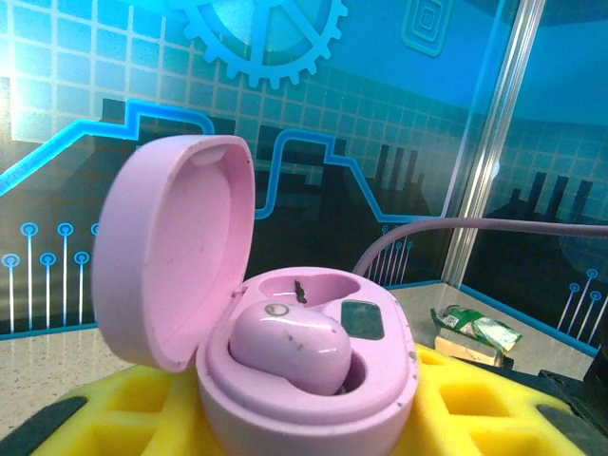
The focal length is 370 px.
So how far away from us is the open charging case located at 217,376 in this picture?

57 mm

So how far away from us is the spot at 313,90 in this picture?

600 mm

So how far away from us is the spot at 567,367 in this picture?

602 mm

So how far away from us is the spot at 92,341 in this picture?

456 mm

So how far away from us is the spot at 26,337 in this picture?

460 mm

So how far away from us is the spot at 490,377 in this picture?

68 mm

